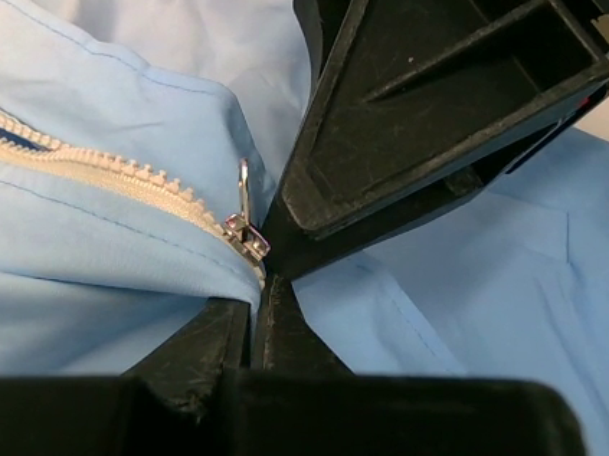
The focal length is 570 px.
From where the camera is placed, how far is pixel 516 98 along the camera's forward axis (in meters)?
0.135

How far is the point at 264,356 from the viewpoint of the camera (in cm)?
9.1

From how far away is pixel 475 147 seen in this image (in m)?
0.128

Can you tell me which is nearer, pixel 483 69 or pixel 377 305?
pixel 483 69

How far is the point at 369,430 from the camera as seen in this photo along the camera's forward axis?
0.105 feet

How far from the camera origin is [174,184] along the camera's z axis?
165 mm

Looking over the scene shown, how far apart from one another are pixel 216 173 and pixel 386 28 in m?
0.073

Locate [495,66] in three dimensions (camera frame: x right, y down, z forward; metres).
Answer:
(0.046, -0.039, 0.138)

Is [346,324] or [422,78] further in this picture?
[346,324]

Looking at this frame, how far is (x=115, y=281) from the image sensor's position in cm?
15.1

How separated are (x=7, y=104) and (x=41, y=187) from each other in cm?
5.2

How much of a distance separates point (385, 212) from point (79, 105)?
112mm

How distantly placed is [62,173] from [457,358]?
6.68 inches

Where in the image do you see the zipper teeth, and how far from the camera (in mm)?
(39, 151), 182 mm

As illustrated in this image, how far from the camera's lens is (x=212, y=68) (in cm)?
31.4

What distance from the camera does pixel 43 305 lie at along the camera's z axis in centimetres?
16.0

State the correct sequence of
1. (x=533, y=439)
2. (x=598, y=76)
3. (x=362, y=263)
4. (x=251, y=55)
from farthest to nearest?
(x=251, y=55), (x=362, y=263), (x=598, y=76), (x=533, y=439)

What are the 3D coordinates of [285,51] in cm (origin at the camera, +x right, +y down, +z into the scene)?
(-1.1, -10.3, 32.8)

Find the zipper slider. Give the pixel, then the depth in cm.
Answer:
(249, 238), 15.0 cm
